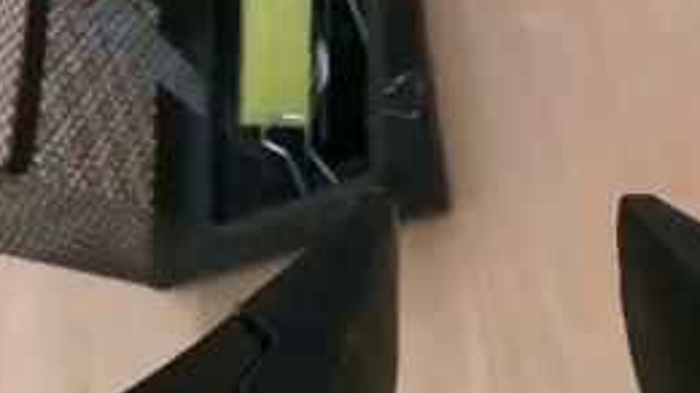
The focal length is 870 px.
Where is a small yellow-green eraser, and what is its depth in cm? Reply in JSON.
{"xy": [278, 6], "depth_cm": 26.3}
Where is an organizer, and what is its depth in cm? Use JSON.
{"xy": [68, 154], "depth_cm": 20.6}
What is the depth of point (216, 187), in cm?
25.1
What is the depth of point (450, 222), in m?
0.23
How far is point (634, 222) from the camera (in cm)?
9.9
